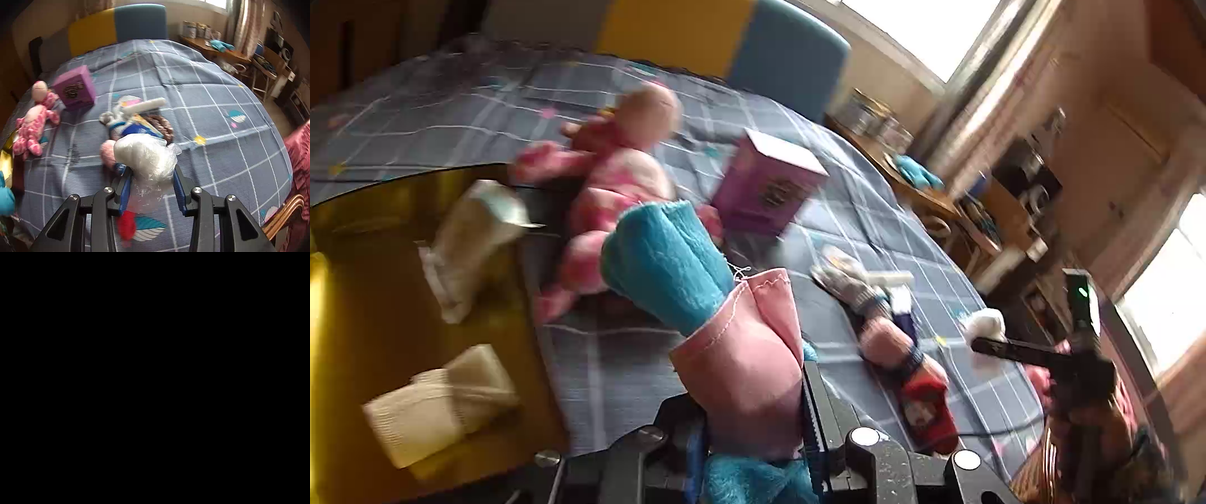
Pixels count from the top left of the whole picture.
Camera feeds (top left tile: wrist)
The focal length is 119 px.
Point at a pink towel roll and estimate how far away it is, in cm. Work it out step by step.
Location: (107, 153)
Endpoints: (107, 140), (108, 168)
Apparent size = sqrt((108 - 107)^2 + (168 - 140)^2) = 28 px
True size: about 5.2 cm
Depth = focal length * true size / apparent size = 119 * 5.2 / 28 = 22.1 cm
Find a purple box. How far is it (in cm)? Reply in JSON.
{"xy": [75, 91], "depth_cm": 26.5}
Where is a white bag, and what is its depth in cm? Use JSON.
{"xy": [147, 155], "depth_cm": 9.3}
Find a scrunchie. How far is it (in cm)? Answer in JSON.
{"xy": [163, 126], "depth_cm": 26.2}
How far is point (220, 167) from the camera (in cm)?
21.8
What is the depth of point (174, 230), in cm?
15.7
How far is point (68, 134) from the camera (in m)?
0.269
